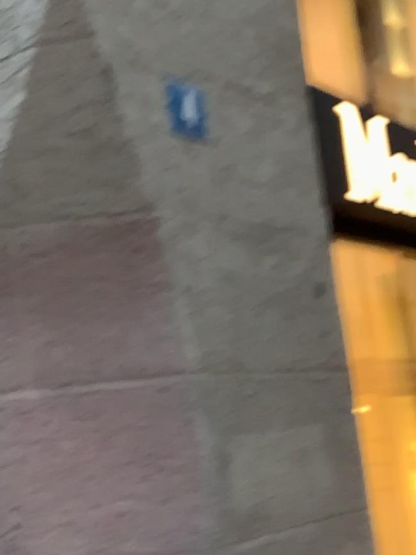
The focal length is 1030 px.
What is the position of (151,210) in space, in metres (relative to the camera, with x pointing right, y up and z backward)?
(-0.15, 0.18, -2.77)

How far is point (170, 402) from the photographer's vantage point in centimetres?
272

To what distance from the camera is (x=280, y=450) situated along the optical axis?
3.16 metres

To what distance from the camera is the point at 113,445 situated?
8.84 feet

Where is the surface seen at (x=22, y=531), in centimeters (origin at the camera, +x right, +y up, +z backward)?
(-48, -66, -267)

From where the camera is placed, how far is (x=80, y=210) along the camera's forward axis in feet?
8.86

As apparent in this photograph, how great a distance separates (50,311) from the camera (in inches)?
107

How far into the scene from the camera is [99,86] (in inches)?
106

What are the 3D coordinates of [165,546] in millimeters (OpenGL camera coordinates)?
(-109, -681, -2663)

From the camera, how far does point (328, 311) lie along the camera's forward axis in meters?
3.59

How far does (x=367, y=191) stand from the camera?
4.17 metres

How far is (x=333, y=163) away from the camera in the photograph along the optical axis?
13.1 ft
